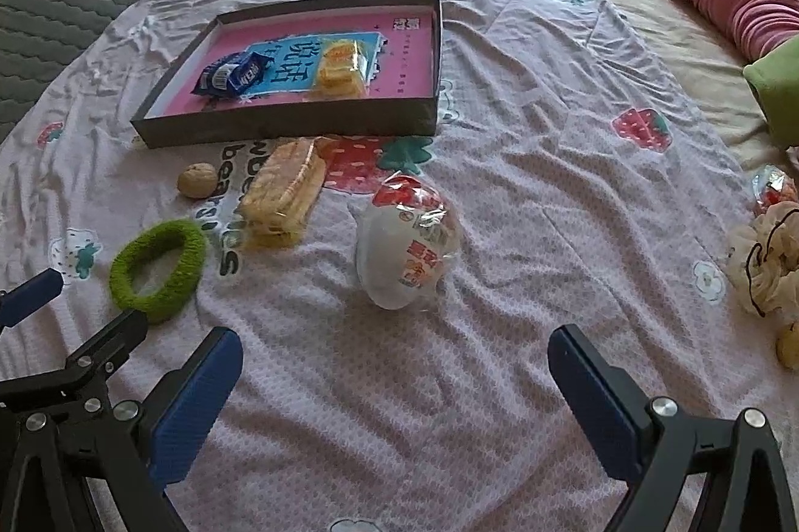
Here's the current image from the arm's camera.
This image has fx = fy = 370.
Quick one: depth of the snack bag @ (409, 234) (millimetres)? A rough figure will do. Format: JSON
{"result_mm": 172}
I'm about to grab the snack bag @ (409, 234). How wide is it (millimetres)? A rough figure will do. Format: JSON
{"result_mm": 49}
